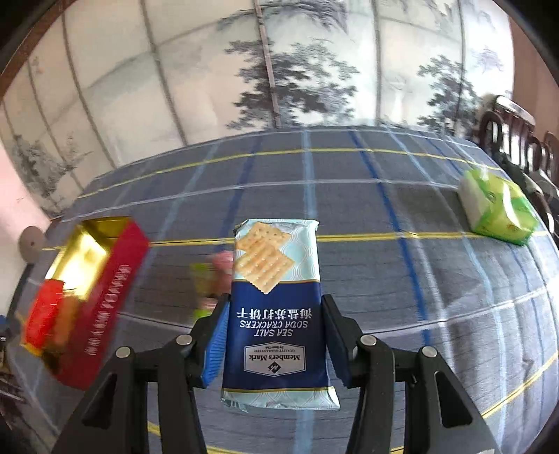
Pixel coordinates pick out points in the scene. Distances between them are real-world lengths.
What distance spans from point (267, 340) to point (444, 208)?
29.6 cm

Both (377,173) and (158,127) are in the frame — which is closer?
(377,173)

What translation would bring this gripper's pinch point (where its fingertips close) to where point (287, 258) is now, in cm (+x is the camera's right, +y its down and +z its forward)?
(0.6, -2.6, -0.2)

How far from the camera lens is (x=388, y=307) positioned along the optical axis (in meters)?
0.17

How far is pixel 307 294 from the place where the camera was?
11.3cm

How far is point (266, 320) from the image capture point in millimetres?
104

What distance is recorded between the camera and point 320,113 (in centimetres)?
82.6

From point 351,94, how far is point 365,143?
2.028 feet

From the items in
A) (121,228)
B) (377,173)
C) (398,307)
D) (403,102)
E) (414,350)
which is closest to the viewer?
(414,350)

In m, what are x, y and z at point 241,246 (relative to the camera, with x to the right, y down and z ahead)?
(-0.021, 0.003, 0.133)

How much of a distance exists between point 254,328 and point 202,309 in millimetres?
93

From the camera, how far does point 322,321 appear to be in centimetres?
10.3

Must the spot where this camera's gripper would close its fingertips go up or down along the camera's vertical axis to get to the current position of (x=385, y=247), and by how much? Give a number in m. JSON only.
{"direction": "up", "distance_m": 0.030}

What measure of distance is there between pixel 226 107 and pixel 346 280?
930mm

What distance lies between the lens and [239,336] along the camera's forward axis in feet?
0.32

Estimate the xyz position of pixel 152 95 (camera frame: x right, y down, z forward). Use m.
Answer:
(-0.588, -0.701, 0.721)

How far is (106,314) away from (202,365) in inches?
8.10

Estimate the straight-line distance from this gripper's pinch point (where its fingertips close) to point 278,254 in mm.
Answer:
29

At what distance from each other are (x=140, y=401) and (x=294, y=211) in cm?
24.8

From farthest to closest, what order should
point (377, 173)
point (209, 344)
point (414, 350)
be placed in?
point (377, 173)
point (414, 350)
point (209, 344)

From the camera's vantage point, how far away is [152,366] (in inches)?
2.46

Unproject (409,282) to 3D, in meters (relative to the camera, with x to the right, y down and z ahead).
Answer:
(0.132, 0.040, 0.179)

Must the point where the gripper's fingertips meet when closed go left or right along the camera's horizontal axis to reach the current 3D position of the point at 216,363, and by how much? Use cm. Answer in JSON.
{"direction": "left", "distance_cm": 2.6}

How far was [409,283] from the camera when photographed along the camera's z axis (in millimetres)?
178

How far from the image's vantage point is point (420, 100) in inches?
27.59

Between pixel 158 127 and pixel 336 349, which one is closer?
pixel 336 349
